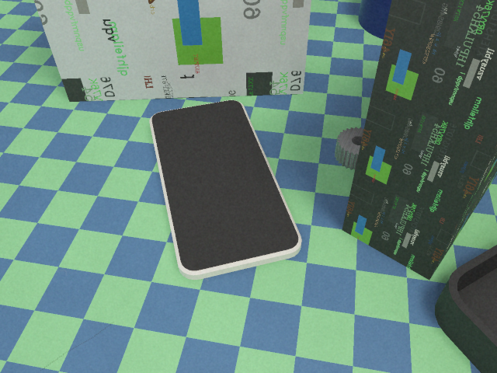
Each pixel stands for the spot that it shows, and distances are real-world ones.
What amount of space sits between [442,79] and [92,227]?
225 millimetres

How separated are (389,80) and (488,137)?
49 mm

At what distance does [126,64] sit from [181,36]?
51 millimetres

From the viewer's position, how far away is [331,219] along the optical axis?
30.8cm

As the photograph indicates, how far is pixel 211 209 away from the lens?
30.5 cm

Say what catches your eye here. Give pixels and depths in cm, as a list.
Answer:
- phone (220, 191): 31.6 cm

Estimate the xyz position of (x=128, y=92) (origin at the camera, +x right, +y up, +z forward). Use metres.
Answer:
(-0.101, 0.080, 0.395)

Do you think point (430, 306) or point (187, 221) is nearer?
point (430, 306)

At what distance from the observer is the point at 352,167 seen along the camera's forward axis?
338 millimetres

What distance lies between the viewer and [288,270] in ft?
0.924

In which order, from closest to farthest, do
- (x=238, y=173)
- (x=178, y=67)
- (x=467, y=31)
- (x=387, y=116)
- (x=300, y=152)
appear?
(x=467, y=31) < (x=387, y=116) < (x=238, y=173) < (x=300, y=152) < (x=178, y=67)

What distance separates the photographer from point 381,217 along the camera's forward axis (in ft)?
0.886

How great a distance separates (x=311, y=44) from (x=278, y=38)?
0.352ft

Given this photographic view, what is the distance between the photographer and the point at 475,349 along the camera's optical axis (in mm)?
235

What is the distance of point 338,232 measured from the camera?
0.301 meters

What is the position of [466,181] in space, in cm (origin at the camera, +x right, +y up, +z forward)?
(10.2, 0.2, 21.9)

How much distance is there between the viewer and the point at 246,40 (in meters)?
0.366

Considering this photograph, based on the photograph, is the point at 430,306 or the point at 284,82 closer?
the point at 430,306
